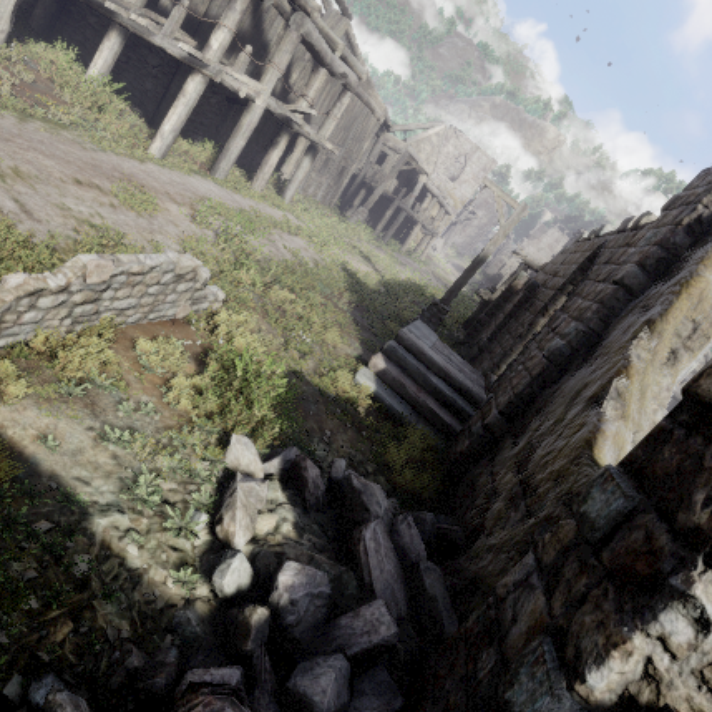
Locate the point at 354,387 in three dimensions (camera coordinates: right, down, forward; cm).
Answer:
(0, 50, 884)

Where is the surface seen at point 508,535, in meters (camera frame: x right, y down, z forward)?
(1.49, 1.72, 5.14)

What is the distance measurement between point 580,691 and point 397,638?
188 centimetres

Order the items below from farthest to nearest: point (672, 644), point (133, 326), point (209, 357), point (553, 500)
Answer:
point (209, 357) > point (133, 326) > point (553, 500) > point (672, 644)

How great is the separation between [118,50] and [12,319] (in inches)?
437

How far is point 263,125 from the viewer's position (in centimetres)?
1926

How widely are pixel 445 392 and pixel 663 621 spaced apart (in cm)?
821

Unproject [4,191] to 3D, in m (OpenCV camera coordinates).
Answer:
(-4.37, -2.07, 6.76)

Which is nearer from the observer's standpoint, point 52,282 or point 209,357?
point 52,282

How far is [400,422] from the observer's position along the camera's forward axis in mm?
9324

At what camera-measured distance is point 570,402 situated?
6431mm

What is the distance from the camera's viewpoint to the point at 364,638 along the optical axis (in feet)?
13.5

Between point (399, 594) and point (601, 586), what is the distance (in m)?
2.23

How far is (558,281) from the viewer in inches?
552

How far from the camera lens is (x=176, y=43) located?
12.2m

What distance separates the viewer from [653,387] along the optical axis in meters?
5.85

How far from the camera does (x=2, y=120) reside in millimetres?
8387

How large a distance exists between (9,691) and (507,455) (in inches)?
221

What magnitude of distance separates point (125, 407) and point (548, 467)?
4338mm

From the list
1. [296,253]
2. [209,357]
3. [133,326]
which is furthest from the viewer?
[296,253]

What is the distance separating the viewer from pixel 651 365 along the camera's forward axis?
5.98 m

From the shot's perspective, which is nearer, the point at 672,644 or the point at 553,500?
the point at 672,644

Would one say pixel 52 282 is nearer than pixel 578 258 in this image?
Yes
